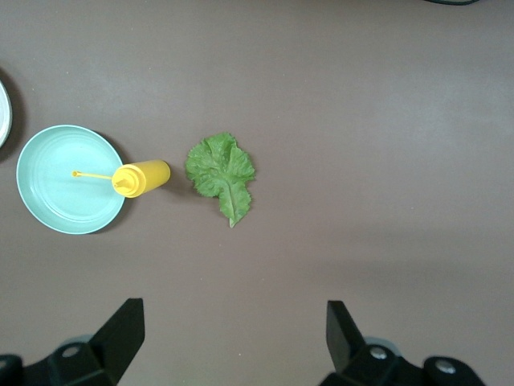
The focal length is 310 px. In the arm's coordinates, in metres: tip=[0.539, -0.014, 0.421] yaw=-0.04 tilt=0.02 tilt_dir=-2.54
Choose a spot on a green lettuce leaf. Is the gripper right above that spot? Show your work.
Green lettuce leaf: at (220, 169)
Where the gripper would land: (254, 197)
Error right in the picture ~ -0.060 m
Error up in the picture ~ 0.055 m
Picture right, in the arm's axes = (cos(yaw), sin(yaw)) = (cos(-0.04), sin(-0.04)) = (0.999, -0.040)
Picture up, in the arm's axes = (-sin(yaw), cos(yaw)) = (0.040, 0.999)
Move = error right * picture right + error up * picture up = -0.060 * (0.999, -0.040) + 0.055 * (0.040, 0.999) = (-0.058, 0.057) m
Target = tip + move = (0.539, -0.014) + (-0.058, 0.057) = (0.481, 0.043) m
Length of the move = sqrt((-0.058)**2 + 0.057**2) = 0.081 m
Lined up (within 0.02 m)? 0.081 >= 0.02, so no
